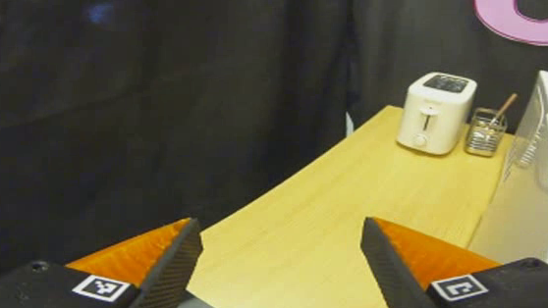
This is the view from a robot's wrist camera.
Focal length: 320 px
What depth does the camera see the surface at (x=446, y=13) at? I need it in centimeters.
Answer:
around 59 centimeters
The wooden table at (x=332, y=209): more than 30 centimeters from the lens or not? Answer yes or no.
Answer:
yes
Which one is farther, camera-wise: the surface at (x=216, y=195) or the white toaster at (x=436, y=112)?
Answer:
the surface at (x=216, y=195)
